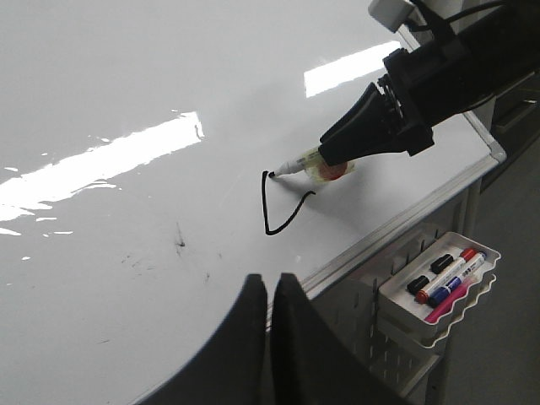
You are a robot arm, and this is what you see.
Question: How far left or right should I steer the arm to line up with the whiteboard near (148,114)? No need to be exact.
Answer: Left 0.11 m

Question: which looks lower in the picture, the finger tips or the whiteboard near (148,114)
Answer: The finger tips

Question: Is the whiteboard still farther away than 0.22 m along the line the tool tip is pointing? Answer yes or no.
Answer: Yes

